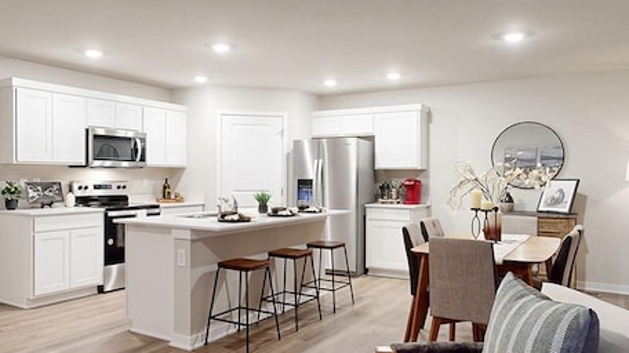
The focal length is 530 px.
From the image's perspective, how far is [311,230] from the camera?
538cm

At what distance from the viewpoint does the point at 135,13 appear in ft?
12.2

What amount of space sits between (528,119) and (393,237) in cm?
210

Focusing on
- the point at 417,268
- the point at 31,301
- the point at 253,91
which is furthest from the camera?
the point at 253,91

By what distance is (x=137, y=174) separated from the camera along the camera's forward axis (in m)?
6.61

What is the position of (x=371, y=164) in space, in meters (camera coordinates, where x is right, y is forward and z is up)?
(0.74, 6.92, 0.15)

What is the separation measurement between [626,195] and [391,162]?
260 centimetres

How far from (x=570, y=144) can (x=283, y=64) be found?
131 inches

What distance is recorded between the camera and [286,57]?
5.14 metres

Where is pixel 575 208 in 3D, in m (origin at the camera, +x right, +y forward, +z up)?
(2.89, 5.95, -0.36)

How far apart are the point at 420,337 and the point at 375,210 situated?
271 centimetres

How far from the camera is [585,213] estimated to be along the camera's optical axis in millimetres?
5917

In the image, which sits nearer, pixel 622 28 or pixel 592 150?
pixel 622 28

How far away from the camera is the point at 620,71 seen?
573cm

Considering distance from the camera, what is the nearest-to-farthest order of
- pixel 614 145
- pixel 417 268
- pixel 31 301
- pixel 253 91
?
1. pixel 417 268
2. pixel 31 301
3. pixel 614 145
4. pixel 253 91

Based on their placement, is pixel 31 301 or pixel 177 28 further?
pixel 31 301

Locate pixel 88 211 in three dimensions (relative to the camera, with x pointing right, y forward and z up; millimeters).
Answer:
(-2285, 5270, -356)

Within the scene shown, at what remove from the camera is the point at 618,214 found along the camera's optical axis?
578 cm

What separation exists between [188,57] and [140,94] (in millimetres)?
1809

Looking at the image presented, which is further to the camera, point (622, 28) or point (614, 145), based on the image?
point (614, 145)

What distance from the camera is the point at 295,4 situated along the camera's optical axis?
3.58m

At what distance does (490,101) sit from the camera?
6436 mm

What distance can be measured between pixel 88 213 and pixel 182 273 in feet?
6.58
